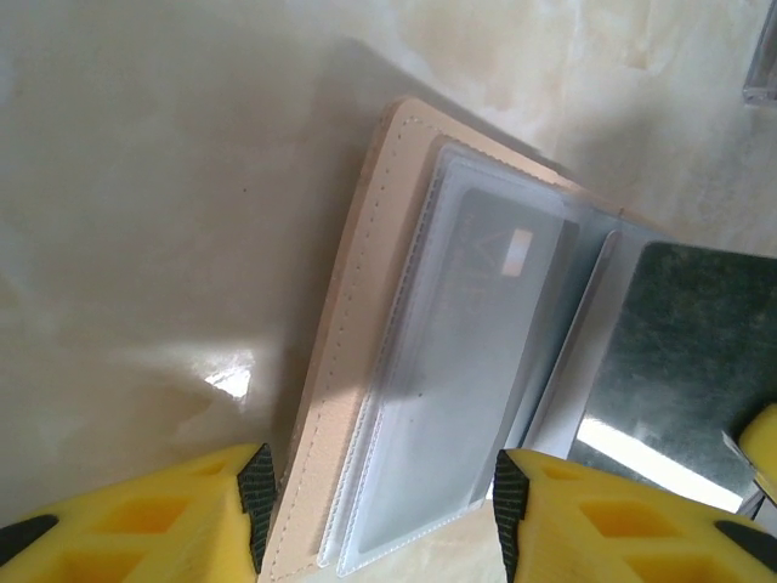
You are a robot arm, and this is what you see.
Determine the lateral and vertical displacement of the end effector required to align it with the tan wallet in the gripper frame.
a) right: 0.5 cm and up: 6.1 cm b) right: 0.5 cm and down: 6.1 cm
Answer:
a
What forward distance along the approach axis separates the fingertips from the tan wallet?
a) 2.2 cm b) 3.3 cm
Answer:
a
